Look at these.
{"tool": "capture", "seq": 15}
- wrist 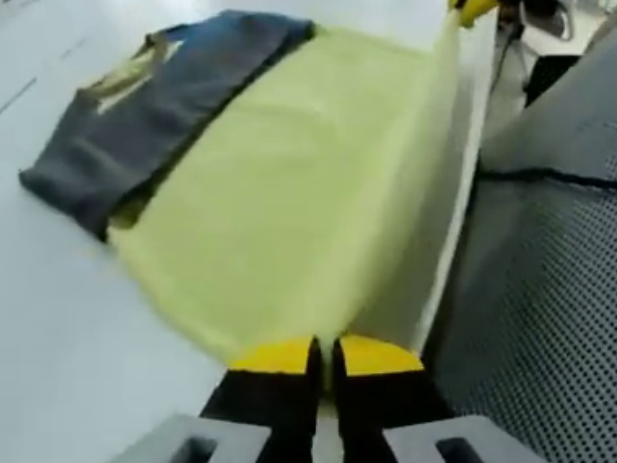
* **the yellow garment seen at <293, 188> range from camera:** 23.7 cm
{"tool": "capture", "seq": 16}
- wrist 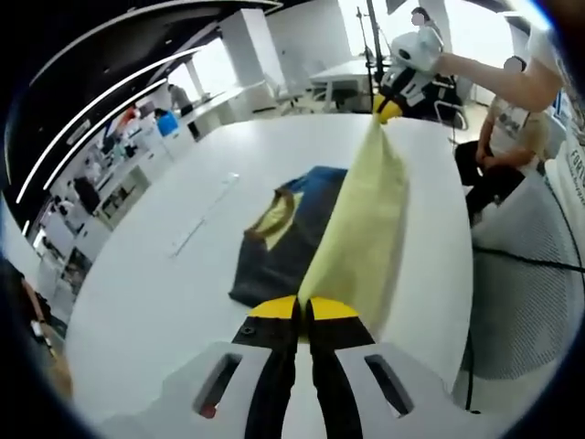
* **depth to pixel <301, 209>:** 37.5 cm
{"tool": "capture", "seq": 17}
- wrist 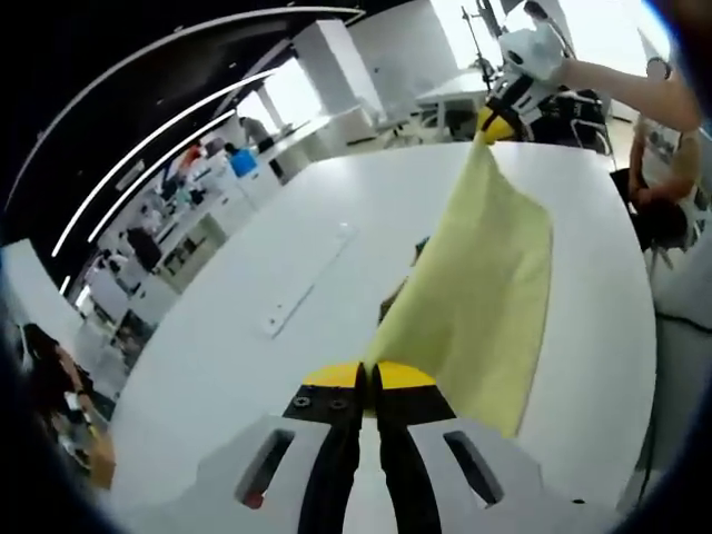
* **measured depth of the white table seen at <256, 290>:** 49.1 cm
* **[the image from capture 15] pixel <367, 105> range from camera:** 28.0 cm
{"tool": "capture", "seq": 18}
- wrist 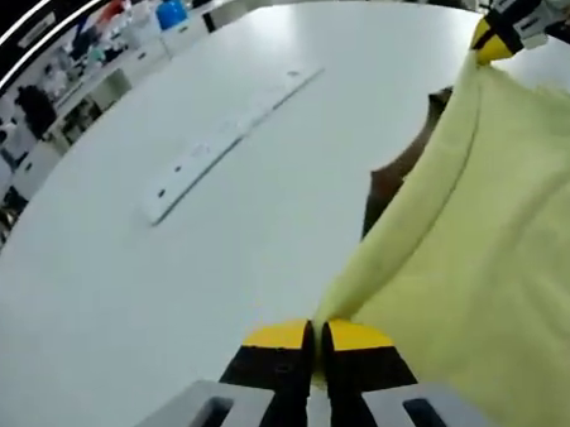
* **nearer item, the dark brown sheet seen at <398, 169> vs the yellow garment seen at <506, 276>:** The yellow garment
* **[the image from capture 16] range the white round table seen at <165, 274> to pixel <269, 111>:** 356.0 cm
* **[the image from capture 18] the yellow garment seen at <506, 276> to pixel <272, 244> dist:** 15.5 cm
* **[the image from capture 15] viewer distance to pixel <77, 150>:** 26.0 cm
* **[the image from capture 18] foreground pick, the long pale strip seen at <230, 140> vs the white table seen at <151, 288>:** The white table
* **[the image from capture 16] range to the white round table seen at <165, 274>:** 34.8 cm
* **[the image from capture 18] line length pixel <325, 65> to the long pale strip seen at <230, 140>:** 17.8 cm
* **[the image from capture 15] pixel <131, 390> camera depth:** 16.9 cm
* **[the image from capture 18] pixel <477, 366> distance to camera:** 9.4 cm
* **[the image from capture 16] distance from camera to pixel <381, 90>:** 28.2 cm
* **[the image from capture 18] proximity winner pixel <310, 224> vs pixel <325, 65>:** Pixel <310, 224>
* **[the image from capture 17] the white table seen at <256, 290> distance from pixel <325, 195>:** 37.3 cm
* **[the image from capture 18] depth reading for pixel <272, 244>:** 18.6 cm
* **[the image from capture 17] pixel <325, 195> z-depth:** 71.3 cm
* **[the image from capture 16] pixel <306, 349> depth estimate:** 20.7 cm
